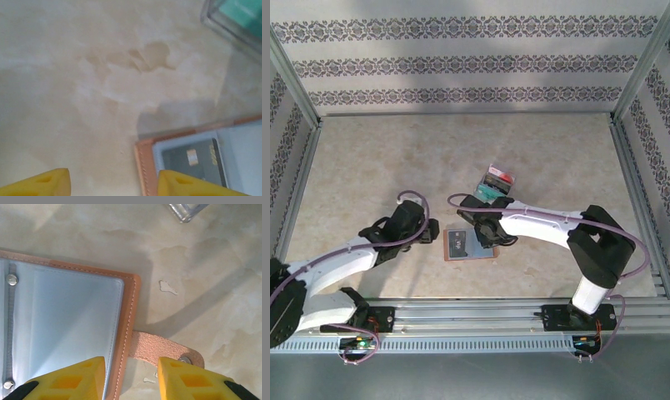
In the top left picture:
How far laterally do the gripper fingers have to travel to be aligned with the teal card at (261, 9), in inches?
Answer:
Best guess: 5.5 inches right.
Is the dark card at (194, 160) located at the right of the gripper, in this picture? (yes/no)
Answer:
yes
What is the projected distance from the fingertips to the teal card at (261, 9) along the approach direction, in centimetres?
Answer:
15.4 centimetres along the approach axis.
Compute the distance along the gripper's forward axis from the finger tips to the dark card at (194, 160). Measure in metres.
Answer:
Still 0.065 metres.
